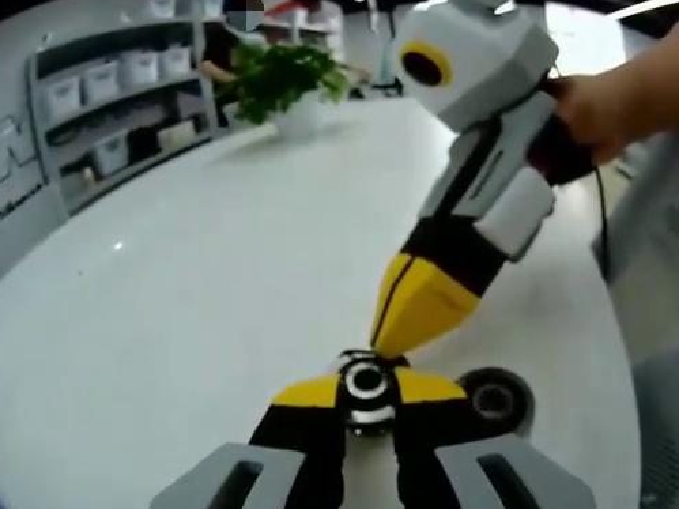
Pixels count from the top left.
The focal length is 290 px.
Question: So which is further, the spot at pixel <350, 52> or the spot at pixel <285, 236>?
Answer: The spot at pixel <350, 52>.

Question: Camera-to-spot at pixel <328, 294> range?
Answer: 21.0 cm.

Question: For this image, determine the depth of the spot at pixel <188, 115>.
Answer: 229.6 cm.

